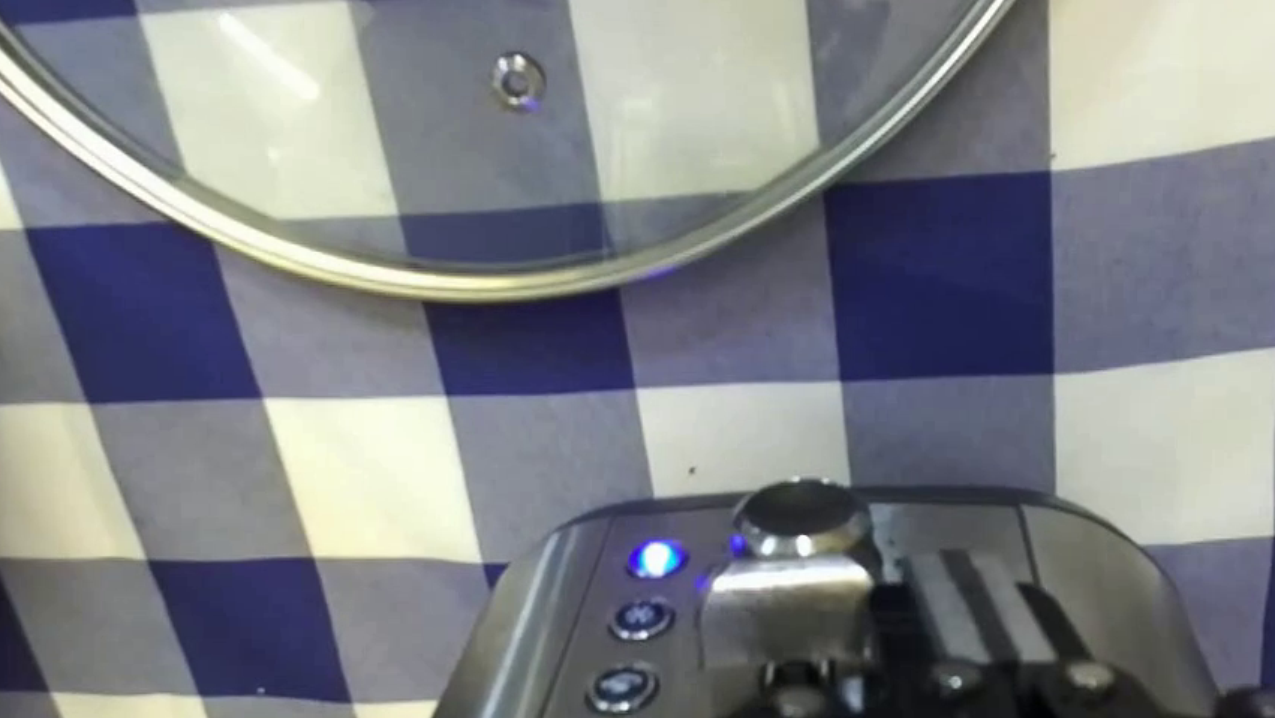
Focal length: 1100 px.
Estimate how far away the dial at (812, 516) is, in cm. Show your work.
Actual span ≈ 2.3 cm
Opposite edges: (734, 522), (867, 513)
Span in pixels = √((867 − 734)² + (522 − 513)²) = 133 px
Distance = focal length × actual span / span in pixels = 1100 × 2.3 / 133 = 19.0 cm
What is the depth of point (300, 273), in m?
0.226
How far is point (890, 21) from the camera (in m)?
0.200
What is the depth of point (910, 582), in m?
0.162
